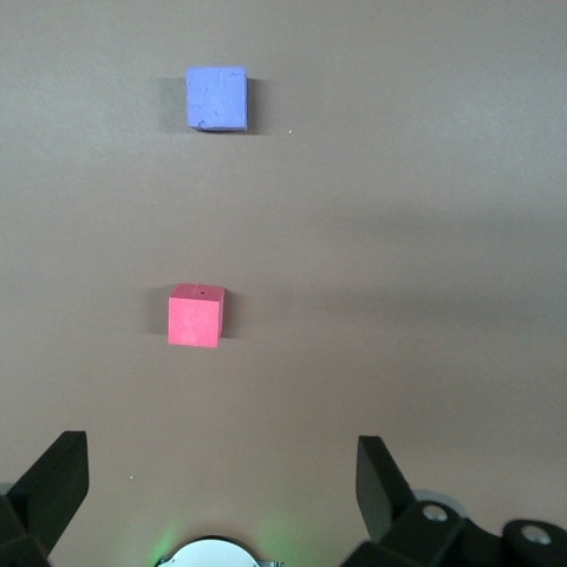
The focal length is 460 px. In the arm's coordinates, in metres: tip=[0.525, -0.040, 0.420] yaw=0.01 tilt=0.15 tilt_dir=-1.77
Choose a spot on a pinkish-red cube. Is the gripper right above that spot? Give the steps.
Pinkish-red cube: at (195, 314)
Where the gripper would land: (253, 259)
Error right in the image ≈ -0.069 m
Error up in the image ≈ -0.055 m
Image right, in the arm's axes = (cos(yaw), sin(yaw)) = (cos(0.01), sin(0.01)) = (1.000, 0.010)
Image up, in the arm's axes = (-sin(yaw), cos(yaw)) = (-0.010, 1.000)
Move = error right * image right + error up * image up = -0.069 * (1.000, 0.010) + (-0.055) * (-0.010, 1.000) = (-0.068, -0.056) m
Goal = tip + move = (0.525, -0.040) + (-0.068, -0.056) = (0.457, -0.096) m
Length of the move = sqrt((-0.068)^2 + (-0.056)^2) = 0.088 m
Lined up (within 0.02 m)? 0.088 >= 0.02, so no
